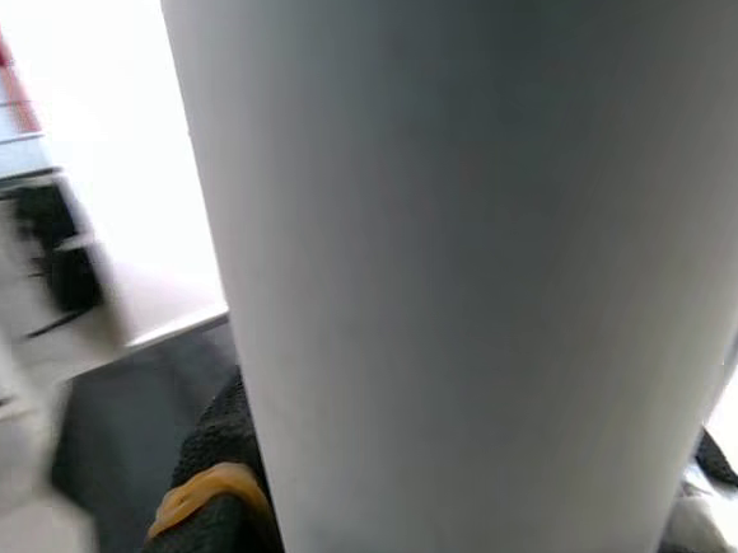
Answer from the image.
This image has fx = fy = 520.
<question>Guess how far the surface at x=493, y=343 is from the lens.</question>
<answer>43 mm.</answer>
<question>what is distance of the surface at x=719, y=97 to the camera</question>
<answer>36 mm.</answer>
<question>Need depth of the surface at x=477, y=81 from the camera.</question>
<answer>35 mm.</answer>
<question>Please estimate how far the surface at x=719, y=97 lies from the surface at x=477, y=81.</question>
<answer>17 mm.</answer>
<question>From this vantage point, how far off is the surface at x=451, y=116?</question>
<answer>36 mm.</answer>
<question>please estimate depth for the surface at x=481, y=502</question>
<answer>51 mm.</answer>
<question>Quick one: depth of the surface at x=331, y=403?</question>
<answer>50 mm.</answer>
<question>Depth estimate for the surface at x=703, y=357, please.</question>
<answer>48 mm.</answer>
